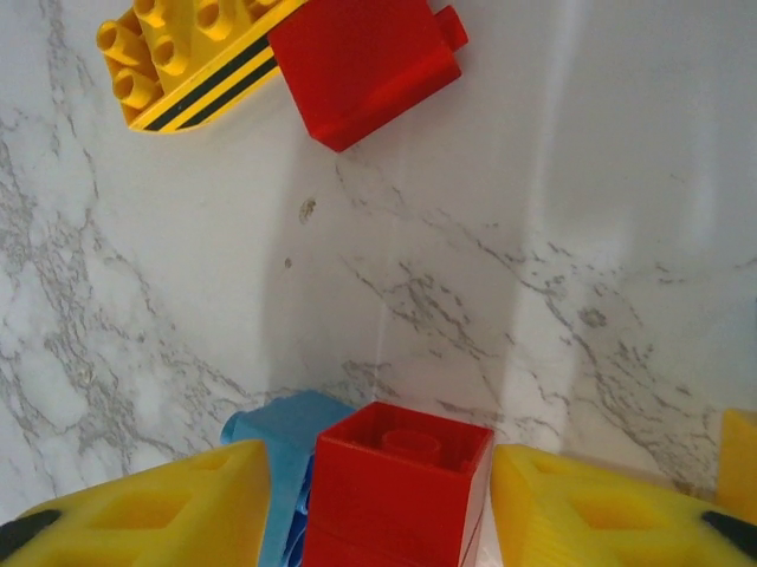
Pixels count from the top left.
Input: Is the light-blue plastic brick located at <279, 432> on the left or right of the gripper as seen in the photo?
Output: Left
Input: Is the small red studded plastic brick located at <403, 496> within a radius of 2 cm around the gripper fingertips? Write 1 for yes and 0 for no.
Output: 1
